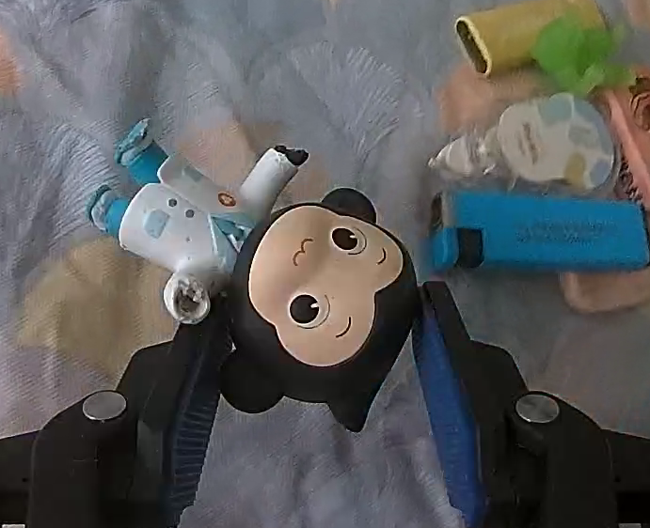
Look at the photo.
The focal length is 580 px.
For my depth test, please say which of the surface at (643, 69) and the surface at (492, 367) is the farther object. Format: JSON
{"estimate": "surface at (643, 69)"}
Of the two, the surface at (161, 92) and the surface at (591, 127), which one is farther back? Format: JSON
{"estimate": "surface at (591, 127)"}
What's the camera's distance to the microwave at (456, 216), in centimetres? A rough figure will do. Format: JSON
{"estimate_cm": null}
Between the surface at (21, 96) and the cartoon figurine at (313, 302), how far is it, in centimetres? A rough figure will do. Format: JSON
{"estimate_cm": 10}
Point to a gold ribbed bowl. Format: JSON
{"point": null}
